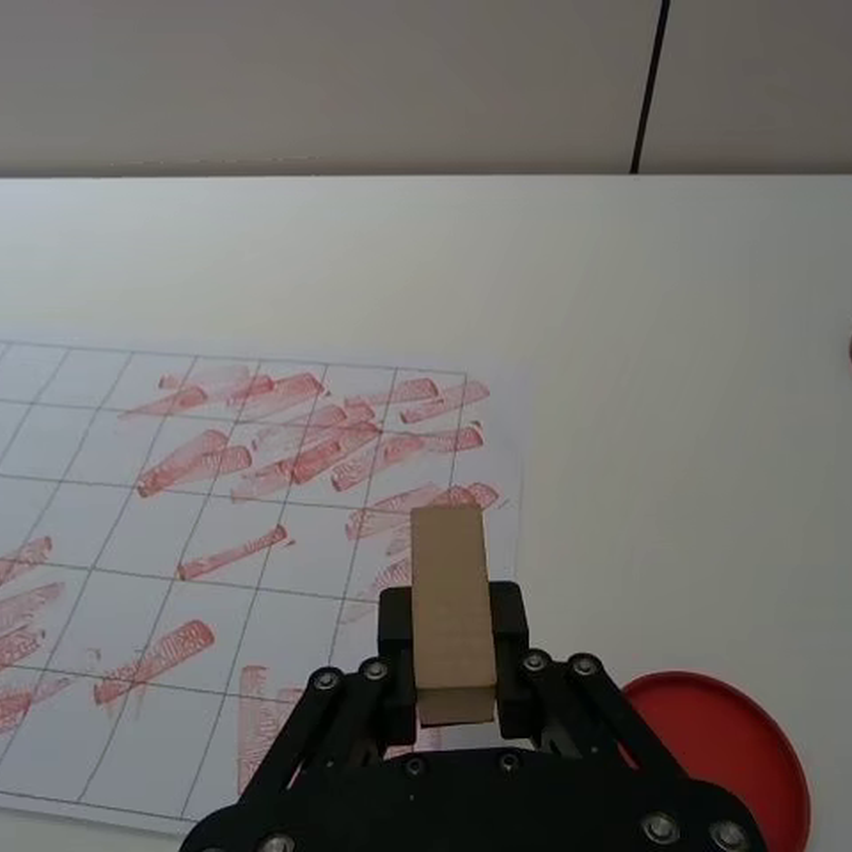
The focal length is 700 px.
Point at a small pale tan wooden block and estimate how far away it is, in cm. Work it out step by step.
Location: (455, 655)
Opposite edges: (445, 508), (458, 724)
Apparent span = √((458 - 445)² + (724 - 508)²) = 216 px
Physical span ≈ 4.8 cm
Depth = focal length · physical span / apparent span = 700 · 4.8 / 216 = 15.6 cm
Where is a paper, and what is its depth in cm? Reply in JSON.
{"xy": [123, 549], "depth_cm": 27.3}
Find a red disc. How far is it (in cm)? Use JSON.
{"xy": [714, 728], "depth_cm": 22.2}
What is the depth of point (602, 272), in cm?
36.7
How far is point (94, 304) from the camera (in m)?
0.366
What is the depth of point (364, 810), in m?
0.108
